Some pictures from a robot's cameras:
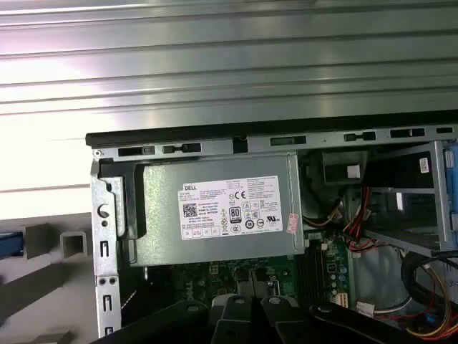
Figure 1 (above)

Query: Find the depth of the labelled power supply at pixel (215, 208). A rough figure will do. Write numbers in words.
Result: two hundred sixteen millimetres
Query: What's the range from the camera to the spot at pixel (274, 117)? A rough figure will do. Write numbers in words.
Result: three hundred seventy-eight millimetres
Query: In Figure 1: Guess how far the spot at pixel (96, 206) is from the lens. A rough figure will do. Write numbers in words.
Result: one hundred ninety-nine millimetres
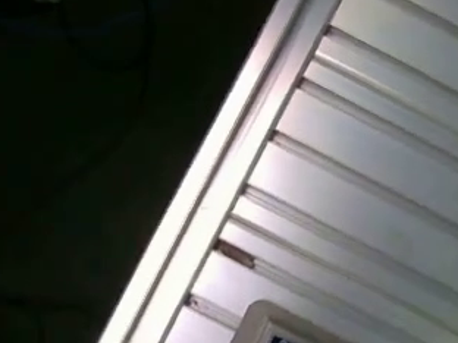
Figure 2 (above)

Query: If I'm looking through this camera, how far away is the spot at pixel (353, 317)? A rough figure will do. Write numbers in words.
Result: three hundred sixty-two millimetres
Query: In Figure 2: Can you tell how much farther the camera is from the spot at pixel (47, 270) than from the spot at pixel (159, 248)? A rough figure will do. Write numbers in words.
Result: eight hundred twelve millimetres
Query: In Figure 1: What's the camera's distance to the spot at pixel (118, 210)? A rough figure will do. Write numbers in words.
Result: two hundred one millimetres
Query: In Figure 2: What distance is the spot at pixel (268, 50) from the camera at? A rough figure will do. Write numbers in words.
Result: three hundred ninety millimetres
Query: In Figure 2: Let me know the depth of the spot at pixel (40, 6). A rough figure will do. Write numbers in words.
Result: one thousand two hundred fifty-seven millimetres
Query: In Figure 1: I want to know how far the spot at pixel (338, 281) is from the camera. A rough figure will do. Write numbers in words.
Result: three hundred fifty-two millimetres
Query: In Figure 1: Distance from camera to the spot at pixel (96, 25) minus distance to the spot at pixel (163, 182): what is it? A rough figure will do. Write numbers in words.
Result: one hundred sixty-three millimetres
